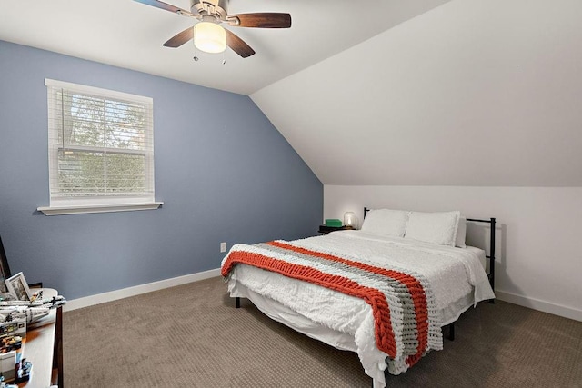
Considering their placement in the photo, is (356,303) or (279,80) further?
(279,80)

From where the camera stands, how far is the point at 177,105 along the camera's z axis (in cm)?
342

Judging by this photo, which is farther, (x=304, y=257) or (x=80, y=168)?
(x=80, y=168)

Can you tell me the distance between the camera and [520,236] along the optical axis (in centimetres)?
295

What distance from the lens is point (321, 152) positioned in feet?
14.0

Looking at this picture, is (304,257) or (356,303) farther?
(304,257)

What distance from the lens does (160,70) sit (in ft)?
10.2

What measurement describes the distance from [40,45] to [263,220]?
2940mm

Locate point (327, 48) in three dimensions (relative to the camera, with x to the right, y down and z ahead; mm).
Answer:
(325, -1283, 2650)

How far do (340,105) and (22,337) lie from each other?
3.12 meters

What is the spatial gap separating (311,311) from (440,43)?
2162 millimetres

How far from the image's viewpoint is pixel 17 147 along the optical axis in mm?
2551

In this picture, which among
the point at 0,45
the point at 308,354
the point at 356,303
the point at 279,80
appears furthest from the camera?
the point at 279,80

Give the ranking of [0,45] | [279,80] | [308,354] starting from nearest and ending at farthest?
[308,354], [0,45], [279,80]

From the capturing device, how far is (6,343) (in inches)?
49.8

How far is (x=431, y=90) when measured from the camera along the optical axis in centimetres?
264

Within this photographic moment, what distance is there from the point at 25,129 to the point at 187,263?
200cm

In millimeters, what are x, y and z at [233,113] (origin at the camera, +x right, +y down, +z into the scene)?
(-748, -1048, 3893)

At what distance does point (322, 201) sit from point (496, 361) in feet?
10.9

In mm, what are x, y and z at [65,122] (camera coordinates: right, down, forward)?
(-2080, -664, 2777)

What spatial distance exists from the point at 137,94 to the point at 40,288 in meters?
1.99

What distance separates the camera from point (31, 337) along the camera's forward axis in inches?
56.5

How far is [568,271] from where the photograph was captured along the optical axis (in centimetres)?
269
